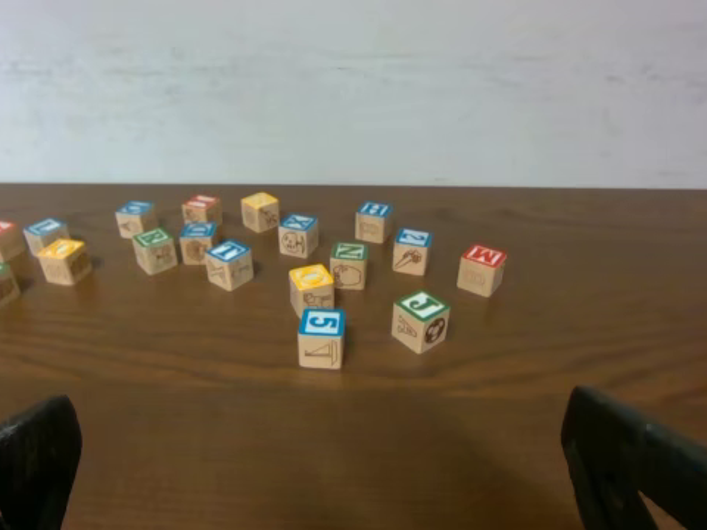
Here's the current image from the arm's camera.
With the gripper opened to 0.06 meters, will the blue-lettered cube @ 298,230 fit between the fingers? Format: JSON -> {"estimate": true}
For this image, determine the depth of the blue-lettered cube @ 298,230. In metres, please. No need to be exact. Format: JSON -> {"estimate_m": 0.45}
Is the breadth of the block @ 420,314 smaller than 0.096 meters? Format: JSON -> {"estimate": true}
